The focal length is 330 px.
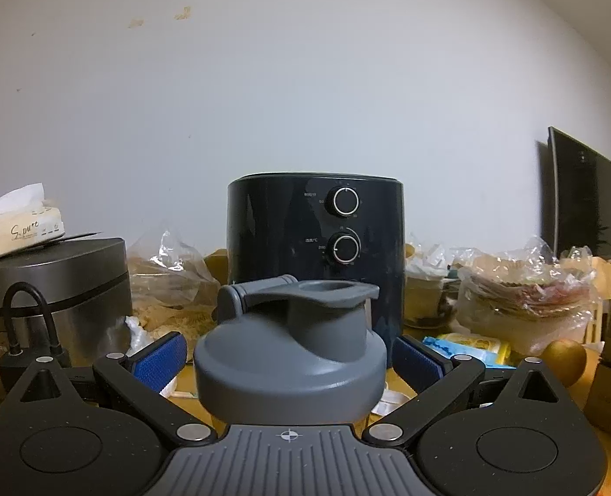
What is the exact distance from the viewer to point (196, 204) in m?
0.761

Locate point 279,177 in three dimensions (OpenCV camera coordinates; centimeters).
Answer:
(-3.0, -8.5, 38.1)

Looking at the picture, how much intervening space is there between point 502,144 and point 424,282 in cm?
82.5

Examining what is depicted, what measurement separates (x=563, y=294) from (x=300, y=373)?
0.443m

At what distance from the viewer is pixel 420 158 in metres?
0.922

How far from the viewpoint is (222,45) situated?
0.732 meters

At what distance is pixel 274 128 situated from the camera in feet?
2.611

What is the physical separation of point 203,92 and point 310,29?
369 mm

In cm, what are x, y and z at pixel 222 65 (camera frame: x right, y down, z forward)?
(-21.0, -48.3, 73.9)

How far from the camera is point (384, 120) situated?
2.882 ft

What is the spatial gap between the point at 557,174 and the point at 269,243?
1.305 m

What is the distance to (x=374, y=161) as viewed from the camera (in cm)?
88.1

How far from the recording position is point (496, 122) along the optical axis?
1.006 m

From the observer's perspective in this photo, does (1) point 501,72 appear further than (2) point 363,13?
Yes

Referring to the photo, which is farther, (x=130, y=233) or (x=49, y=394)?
(x=130, y=233)

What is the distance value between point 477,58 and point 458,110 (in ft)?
0.968

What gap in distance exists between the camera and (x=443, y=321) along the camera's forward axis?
60.2 cm

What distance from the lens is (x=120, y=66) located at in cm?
66.1

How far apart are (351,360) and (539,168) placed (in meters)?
1.460

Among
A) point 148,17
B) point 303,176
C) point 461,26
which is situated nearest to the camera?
point 303,176

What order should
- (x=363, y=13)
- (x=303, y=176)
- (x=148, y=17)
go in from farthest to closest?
1. (x=363, y=13)
2. (x=148, y=17)
3. (x=303, y=176)

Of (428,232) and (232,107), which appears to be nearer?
(232,107)

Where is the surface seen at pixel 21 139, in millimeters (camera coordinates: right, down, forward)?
(-769, -314, 596)
